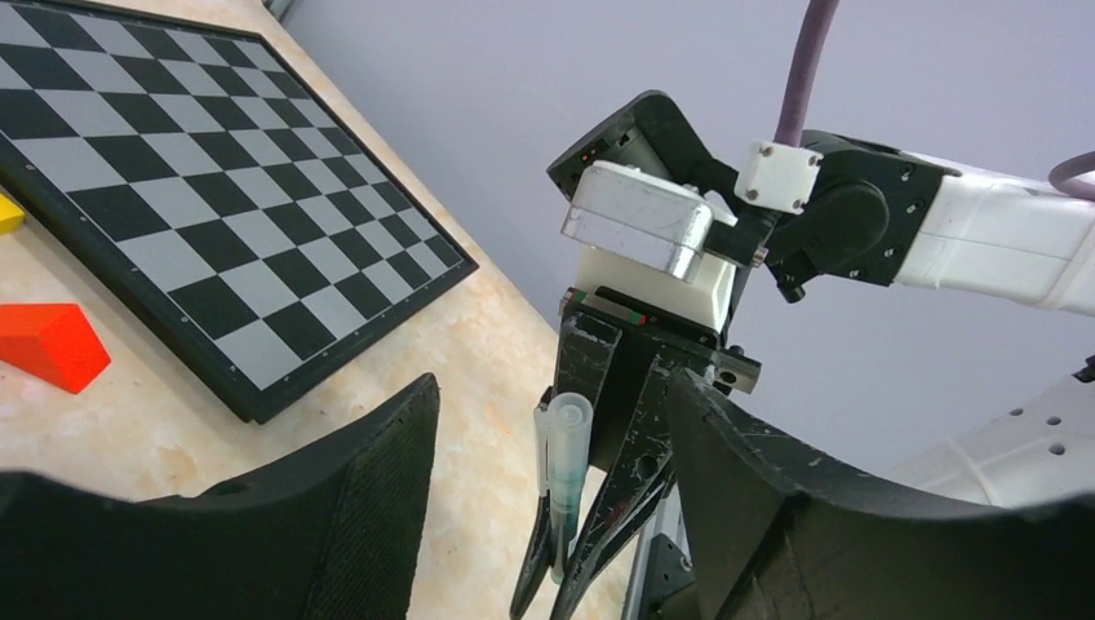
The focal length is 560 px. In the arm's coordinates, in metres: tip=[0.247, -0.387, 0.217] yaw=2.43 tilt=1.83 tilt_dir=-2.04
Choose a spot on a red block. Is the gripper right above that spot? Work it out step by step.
Red block: at (51, 345)
Going straight down, the gripper lands: below the image
Error right in the image ≈ -0.134 m
Error up in the image ≈ 0.081 m
Image right, in the arm's axes = (cos(yaw), sin(yaw)) = (cos(2.43), sin(2.43)) = (-0.757, 0.653)
Image up, in the arm's axes = (-sin(yaw), cos(yaw)) = (-0.653, -0.757)
Move = error right × image right + error up × image up = -0.134 × (-0.757, 0.653) + 0.081 × (-0.653, -0.757) = (0.049, -0.149) m
Target = tip + move = (0.247, -0.387) + (0.049, -0.149) = (0.296, -0.536) m
Length of the move = √(0.049² + (-0.149)²) = 0.157 m
Lined up (within 0.02 m)? 0.157 ≥ 0.02, so no
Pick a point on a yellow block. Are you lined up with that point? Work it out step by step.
Yellow block: at (9, 226)
Going straight down, the gripper lands: below the image
Error right in the image ≈ -0.193 m
Error up in the image ≈ 0.137 m
Image right, in the arm's axes = (cos(yaw), sin(yaw)) = (cos(2.43), sin(2.43)) = (-0.757, 0.653)
Image up, in the arm's axes = (-sin(yaw), cos(yaw)) = (-0.653, -0.757)
Move = error right × image right + error up × image up = -0.193 × (-0.757, 0.653) + 0.137 × (-0.653, -0.757) = (0.057, -0.230) m
Target = tip + move = (0.247, -0.387) + (0.057, -0.230) = (0.304, -0.617) m
Length of the move = √(0.057² + (-0.230)²) = 0.237 m
Lined up (within 0.02 m)? 0.237 ≥ 0.02, so no
